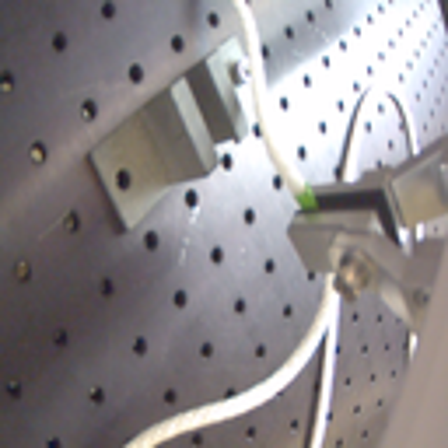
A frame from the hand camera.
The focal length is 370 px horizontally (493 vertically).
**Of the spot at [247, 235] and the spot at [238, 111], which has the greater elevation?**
The spot at [238, 111]

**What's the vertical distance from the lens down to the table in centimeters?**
About 14.3 centimetres

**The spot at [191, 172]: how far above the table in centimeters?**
About 1.9 centimetres

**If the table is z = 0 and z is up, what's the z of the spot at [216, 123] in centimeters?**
About 1.5 centimetres

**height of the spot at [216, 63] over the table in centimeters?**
About 2.8 centimetres

